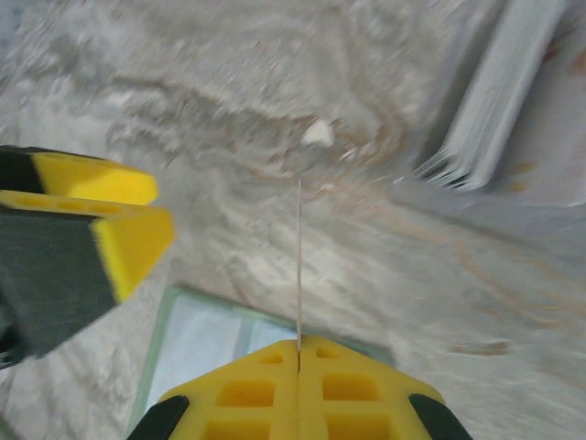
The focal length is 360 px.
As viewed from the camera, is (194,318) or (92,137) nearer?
(194,318)

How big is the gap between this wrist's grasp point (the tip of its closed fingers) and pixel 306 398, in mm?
31

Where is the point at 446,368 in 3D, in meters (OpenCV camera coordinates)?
(0.071, 0.069, 0.166)

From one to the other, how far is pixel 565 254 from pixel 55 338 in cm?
21.0

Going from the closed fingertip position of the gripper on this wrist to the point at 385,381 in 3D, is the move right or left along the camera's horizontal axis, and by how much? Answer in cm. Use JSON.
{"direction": "right", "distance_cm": 1.6}

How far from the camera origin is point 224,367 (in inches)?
2.96

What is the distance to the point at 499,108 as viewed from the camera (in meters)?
0.126

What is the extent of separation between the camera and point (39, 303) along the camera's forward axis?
124mm

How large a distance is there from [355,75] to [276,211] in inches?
3.90

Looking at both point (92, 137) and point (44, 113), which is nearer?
point (92, 137)

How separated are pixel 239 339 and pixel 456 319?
4.89 inches

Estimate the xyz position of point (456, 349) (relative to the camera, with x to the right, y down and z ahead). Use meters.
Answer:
(0.076, 0.060, 0.166)

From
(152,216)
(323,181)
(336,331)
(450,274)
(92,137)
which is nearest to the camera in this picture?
(152,216)

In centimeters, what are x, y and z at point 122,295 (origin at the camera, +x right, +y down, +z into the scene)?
(-6.7, 2.9, 13.8)

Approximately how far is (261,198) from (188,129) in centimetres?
9.9

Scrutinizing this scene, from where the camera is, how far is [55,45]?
1.422ft

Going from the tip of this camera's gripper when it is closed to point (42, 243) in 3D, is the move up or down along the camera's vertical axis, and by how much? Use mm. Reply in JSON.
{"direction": "up", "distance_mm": 28}

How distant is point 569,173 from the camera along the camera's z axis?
0.364 ft

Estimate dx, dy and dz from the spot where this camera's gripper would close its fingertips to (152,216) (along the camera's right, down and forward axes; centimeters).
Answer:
(-6.0, -3.7, 5.6)

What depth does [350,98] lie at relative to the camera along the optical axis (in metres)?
0.223

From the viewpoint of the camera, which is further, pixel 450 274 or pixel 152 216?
pixel 450 274

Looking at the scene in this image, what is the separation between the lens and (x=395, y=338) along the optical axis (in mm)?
180

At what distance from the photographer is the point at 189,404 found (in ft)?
0.203

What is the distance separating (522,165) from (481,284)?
6.6 centimetres

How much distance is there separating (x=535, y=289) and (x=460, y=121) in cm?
8.5

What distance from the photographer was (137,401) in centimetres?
24.9

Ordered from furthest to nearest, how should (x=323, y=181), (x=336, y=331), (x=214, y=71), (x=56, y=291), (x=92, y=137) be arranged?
1. (x=92, y=137)
2. (x=214, y=71)
3. (x=323, y=181)
4. (x=336, y=331)
5. (x=56, y=291)
